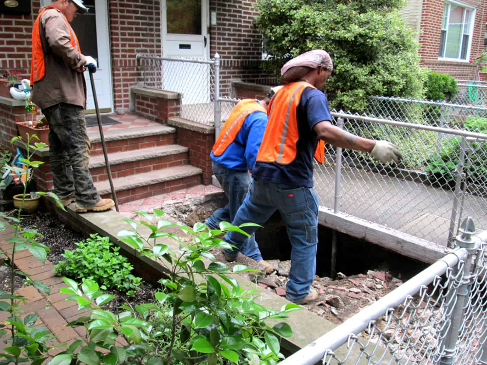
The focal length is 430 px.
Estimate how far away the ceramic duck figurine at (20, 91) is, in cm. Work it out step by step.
Edges: (9, 89), (31, 88)
True span ≈ 24.8 cm
Span in pixels = √((31 - 9)² + (89 - 88)²) = 22 px
Depth = focal length · true span / span in pixels = 430 · 24.8 / 22 = 484.7 cm
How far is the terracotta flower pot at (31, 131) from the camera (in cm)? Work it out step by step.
Edges: (17, 131), (48, 131)
True span ≈ 34.3 cm
Span in pixels = 48 - 17 = 31 px
Depth = focal length · true span / span in pixels = 430 · 34.3 / 31 = 475.8 cm
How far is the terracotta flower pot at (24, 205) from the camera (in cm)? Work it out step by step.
Edges: (13, 203), (39, 203)
True span ≈ 28.8 cm
Span in pixels = 39 - 13 = 26 px
Depth = focal length · true span / span in pixels = 430 · 28.8 / 26 = 476.3 cm
